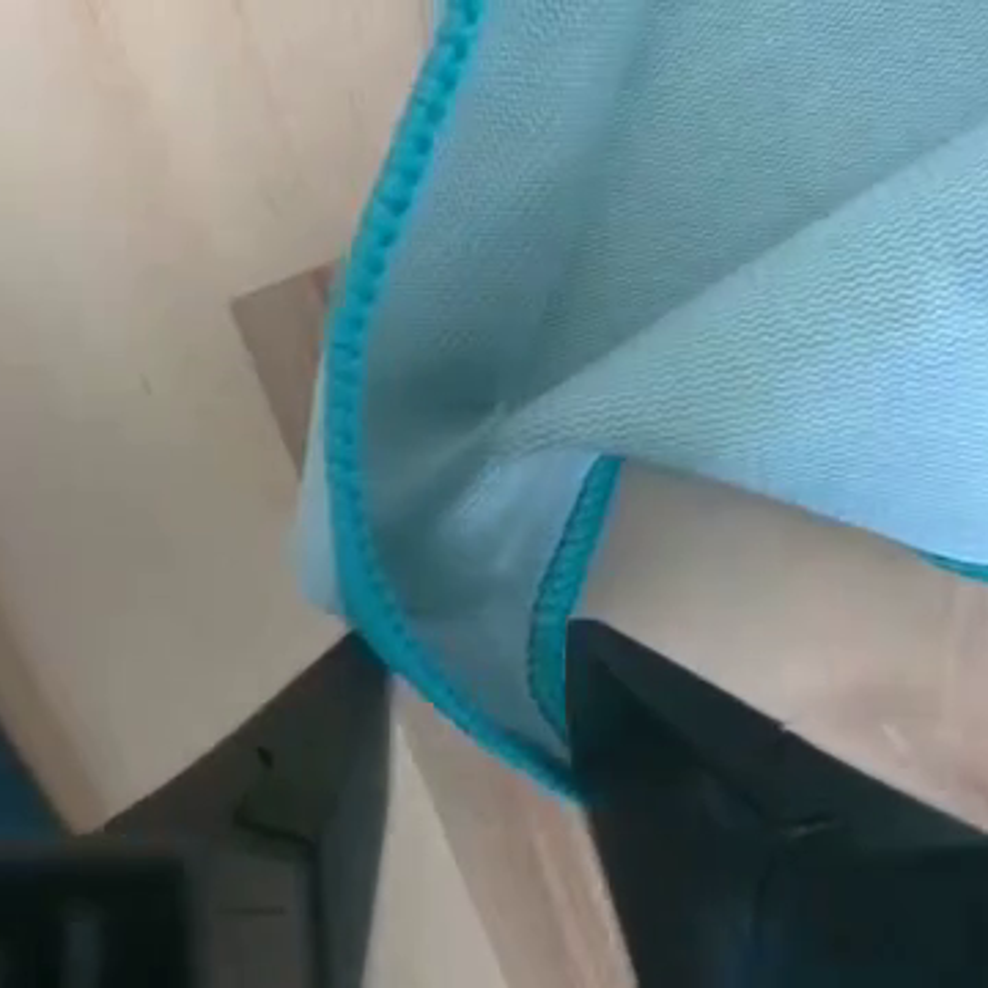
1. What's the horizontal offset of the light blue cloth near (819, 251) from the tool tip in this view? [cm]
3 cm right
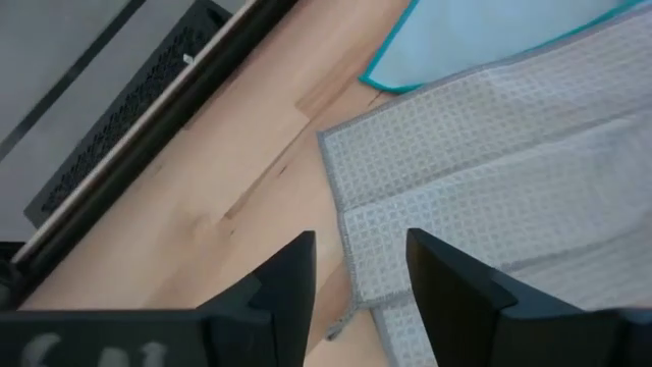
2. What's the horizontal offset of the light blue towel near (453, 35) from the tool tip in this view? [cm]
9 cm right
